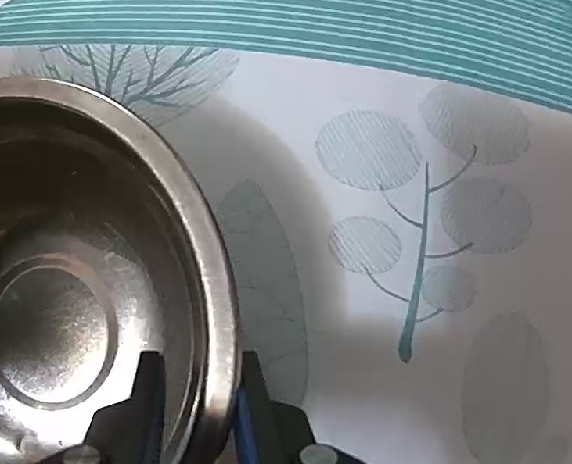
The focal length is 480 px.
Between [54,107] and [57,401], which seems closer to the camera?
[54,107]

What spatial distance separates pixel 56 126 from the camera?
0.423 feet

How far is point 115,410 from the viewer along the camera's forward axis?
91mm

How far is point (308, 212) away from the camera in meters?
0.162

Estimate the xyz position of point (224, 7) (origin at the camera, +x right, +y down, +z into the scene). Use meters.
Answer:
(-0.022, -0.091, 0.178)

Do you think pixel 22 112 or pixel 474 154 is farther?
pixel 474 154

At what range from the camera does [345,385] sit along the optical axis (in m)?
0.152

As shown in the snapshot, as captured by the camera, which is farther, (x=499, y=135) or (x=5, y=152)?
(x=499, y=135)

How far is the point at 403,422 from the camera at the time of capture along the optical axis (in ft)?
0.489

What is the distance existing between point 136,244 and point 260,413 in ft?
0.260

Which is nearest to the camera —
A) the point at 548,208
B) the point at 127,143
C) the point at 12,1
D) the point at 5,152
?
the point at 127,143

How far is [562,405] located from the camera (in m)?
0.148

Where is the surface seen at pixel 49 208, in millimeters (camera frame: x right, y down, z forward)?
(-81, -9, 151)

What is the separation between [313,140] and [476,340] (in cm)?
9.0

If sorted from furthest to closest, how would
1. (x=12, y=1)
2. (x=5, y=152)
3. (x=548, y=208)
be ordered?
(x=12, y=1)
(x=548, y=208)
(x=5, y=152)

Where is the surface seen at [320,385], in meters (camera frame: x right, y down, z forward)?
(0.012, 0.050, 0.152)

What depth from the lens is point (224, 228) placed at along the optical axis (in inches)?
6.36

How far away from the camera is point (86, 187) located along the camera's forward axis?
145 millimetres

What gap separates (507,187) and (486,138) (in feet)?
0.064

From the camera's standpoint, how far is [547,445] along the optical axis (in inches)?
5.74

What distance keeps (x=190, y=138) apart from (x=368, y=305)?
8.5 cm

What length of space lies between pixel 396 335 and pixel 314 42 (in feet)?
0.364

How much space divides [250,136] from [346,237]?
49 mm
